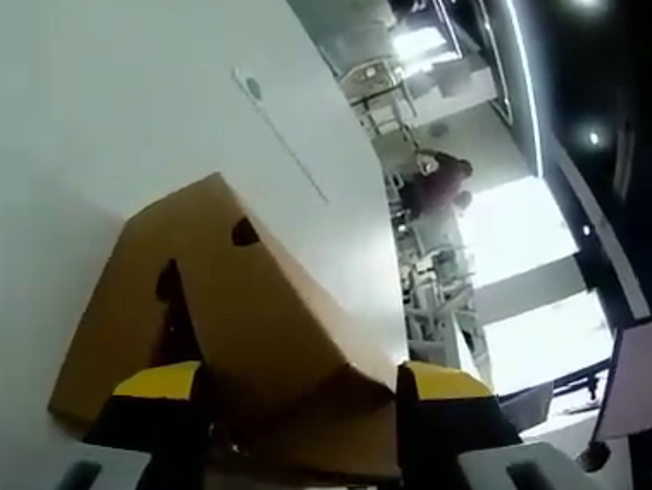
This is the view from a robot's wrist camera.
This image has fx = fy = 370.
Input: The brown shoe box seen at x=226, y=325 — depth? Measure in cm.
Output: 12.9
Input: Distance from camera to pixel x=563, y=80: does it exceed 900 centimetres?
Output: no
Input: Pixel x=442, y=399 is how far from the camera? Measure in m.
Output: 0.088
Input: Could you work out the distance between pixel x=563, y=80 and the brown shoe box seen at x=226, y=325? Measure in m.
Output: 5.134
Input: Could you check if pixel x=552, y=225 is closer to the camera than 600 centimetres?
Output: yes
